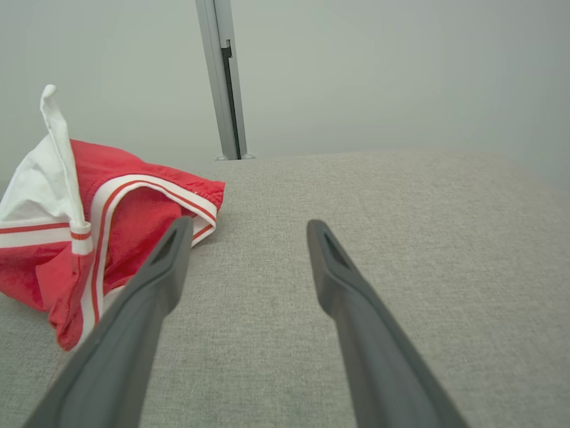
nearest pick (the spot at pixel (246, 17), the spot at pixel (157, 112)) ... the spot at pixel (246, 17)
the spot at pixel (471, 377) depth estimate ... 17.3 cm
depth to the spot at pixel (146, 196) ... 21.3 cm
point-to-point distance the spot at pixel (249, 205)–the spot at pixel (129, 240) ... 13.7 cm
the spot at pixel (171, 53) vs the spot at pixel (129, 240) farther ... the spot at pixel (171, 53)
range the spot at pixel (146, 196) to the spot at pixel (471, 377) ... 24.1 cm
